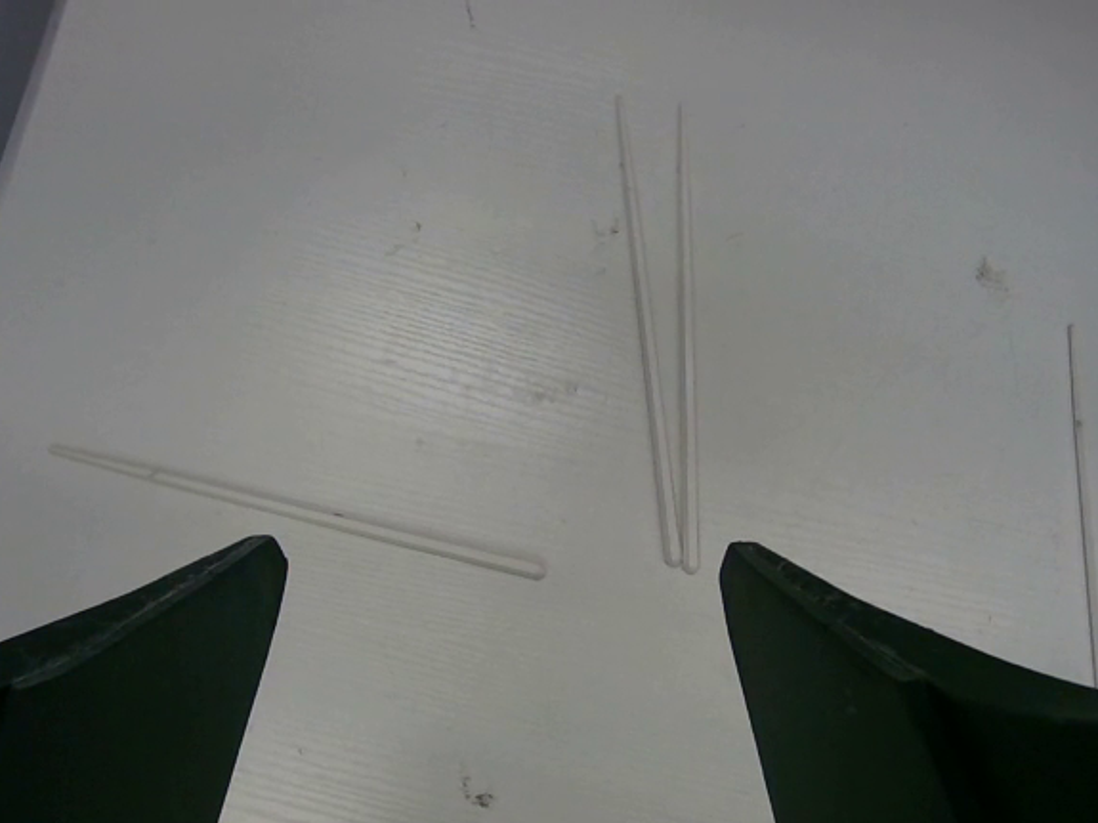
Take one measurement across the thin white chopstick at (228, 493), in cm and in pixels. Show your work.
True span ≈ 23.1 cm
Edges: (50, 449), (545, 571)
Apparent span = √((545 - 50)² + (571 - 449)²) = 510 px
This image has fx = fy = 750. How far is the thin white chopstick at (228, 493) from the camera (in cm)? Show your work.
Distance = focal length × true span / apparent span = 750 × 23.1 / 510 = 34.0 cm
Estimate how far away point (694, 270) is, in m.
0.362
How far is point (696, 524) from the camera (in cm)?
34.9
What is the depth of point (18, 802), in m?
0.073
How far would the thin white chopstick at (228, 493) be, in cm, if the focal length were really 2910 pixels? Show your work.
Distance = focal length × true span / apparent span = 2910 × 23.1 / 510 = 131.8 cm
